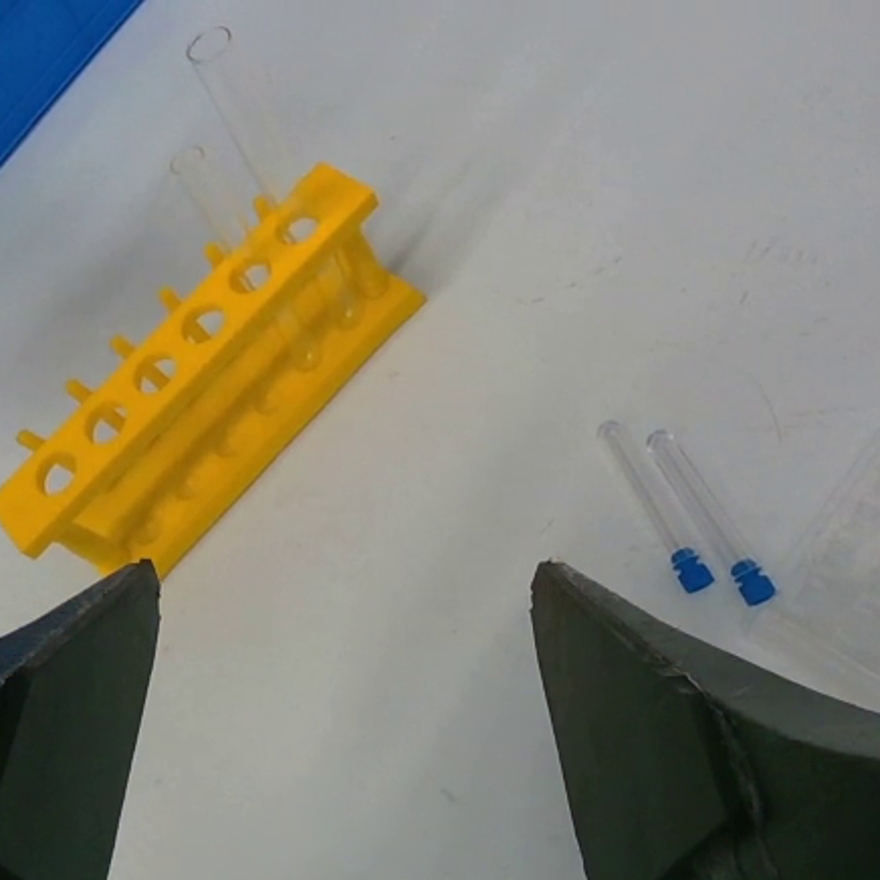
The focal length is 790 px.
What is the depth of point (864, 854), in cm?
5.6
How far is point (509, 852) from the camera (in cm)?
31.9
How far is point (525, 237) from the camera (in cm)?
43.6
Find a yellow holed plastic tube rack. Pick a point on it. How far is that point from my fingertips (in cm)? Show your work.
Where the fingertips would meet: pixel (344, 579), depth ~ 14.9 cm
Yellow holed plastic tube rack: pixel (95, 505), depth ~ 38.7 cm
Forward = object depth - fingertip depth = 38.7 - 14.9 = 23.8 cm
Right of the fingertips ~ -12.4 cm
Down from the fingertips ~ -0.9 cm
Distance = sqrt(forward**2 + right**2 + down**2) = sqrt(23.8**2 + (-12.4)**2 + (-0.9)**2) = 26.9 cm
